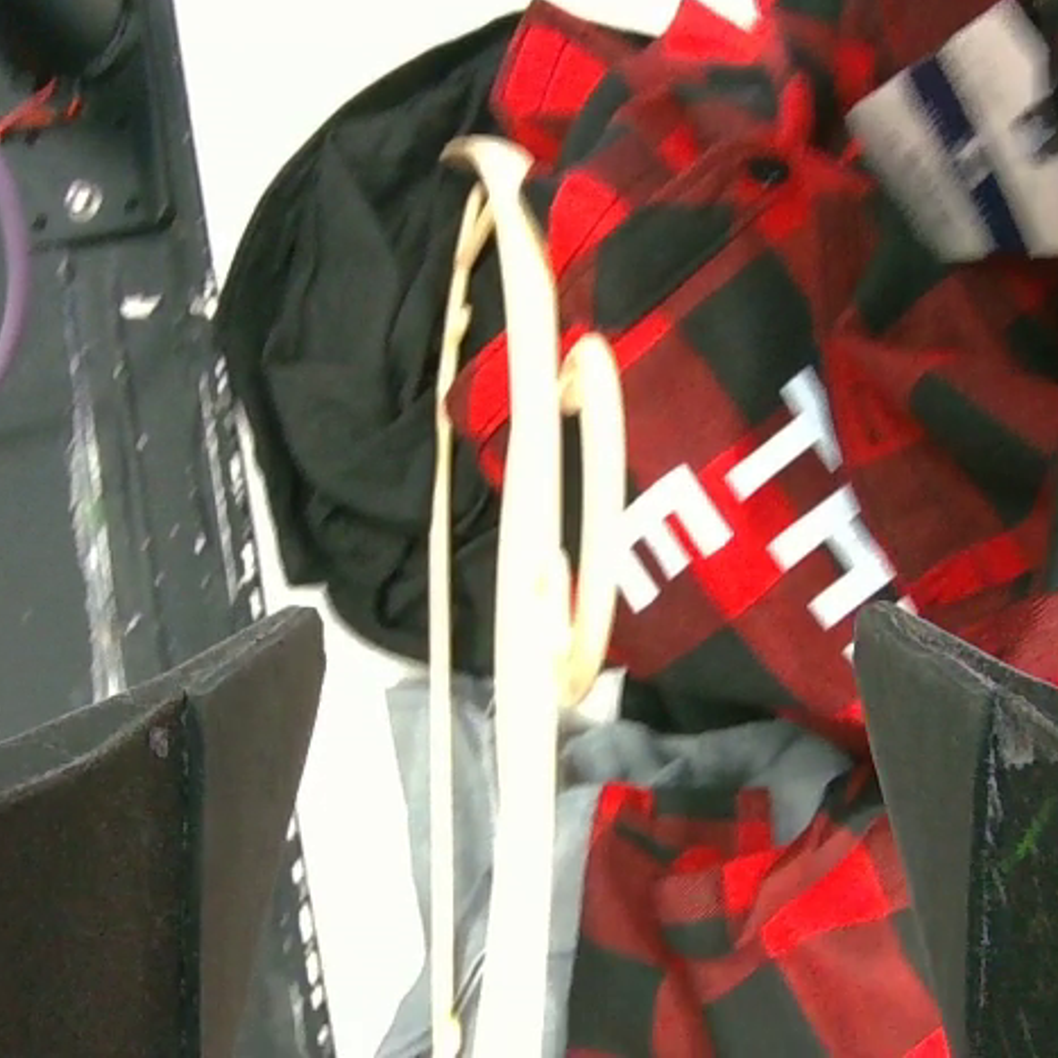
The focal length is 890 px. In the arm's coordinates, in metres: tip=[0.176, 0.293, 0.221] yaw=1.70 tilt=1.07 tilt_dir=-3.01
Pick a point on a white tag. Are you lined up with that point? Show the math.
White tag: at (959, 134)
Going straight down, the gripper lands at: (600, 648)
Gap right in the image: about 0.084 m
Gap up in the image: about 0.111 m
Image right, in the arm's axes = (cos(yaw), sin(yaw)) = (cos(1.70), sin(1.70)) = (-0.129, 0.992)
Image up, in the arm's axes = (-sin(yaw), cos(yaw)) = (-0.992, -0.129)
Move = gap right * image right + gap up * image up = 0.084 * (-0.129, 0.992) + 0.111 * (-0.992, -0.129) = (-0.121, 0.069) m
Target = tip + move = (0.176, 0.293) + (-0.121, 0.069) = (0.055, 0.362) m
Length of the move = sqrt((-0.121)^2 + 0.069^2) = 0.139 m
Lined up (within 0.02 m)? 0.139 >= 0.02, so no
